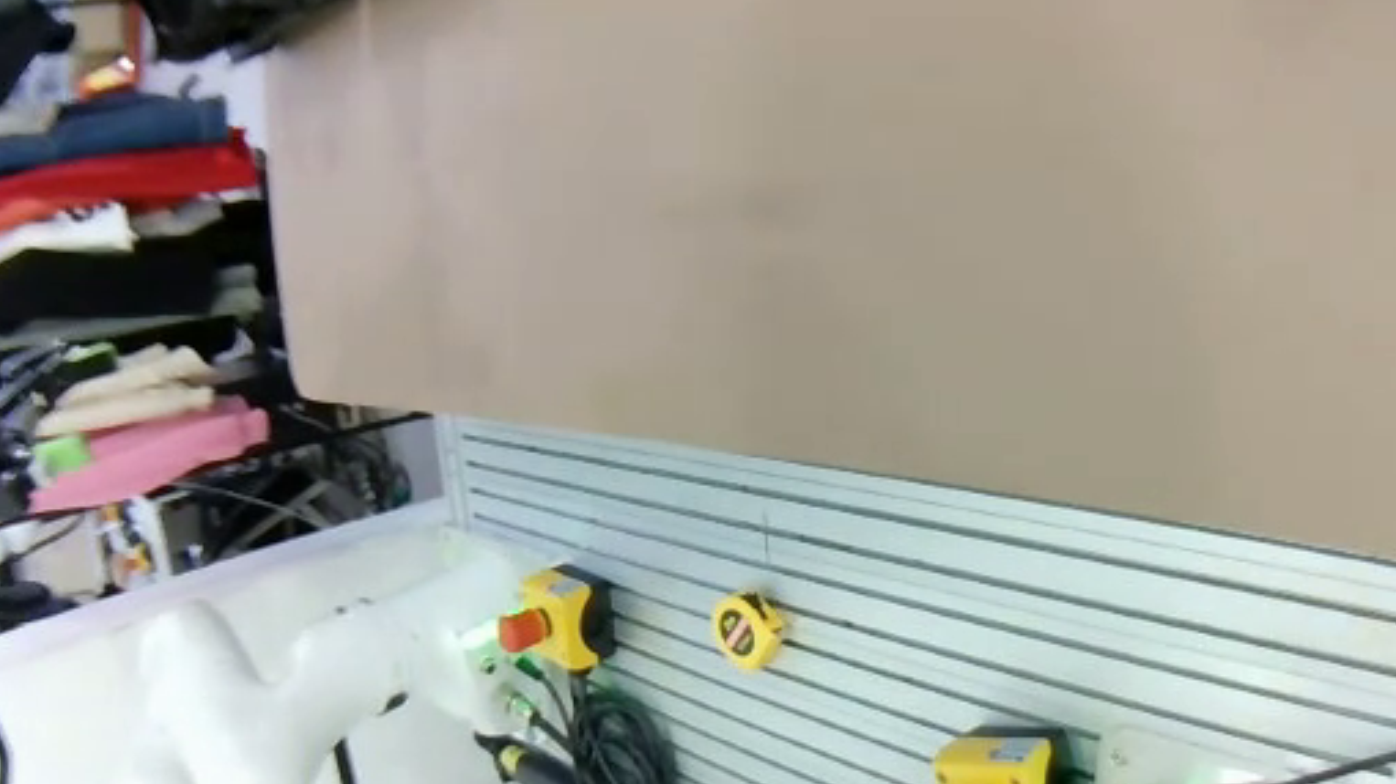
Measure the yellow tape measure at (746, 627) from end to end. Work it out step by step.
True size: about 5.9 cm
Endpoints: (725, 599), (769, 658)
Size in the image = sqrt((769 - 725)^2 + (658 - 599)^2) = 74 px
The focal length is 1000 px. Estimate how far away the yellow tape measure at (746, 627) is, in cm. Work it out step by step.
Depth = focal length * true size / size in the image = 1000 * 5.9 / 74 = 79.7 cm
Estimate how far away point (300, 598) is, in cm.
186.9
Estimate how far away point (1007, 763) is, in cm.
59.8
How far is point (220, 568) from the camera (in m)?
1.897
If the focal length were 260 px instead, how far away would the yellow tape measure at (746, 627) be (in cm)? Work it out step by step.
Depth = focal length * true size / size in the image = 260 * 5.9 / 74 = 20.7 cm
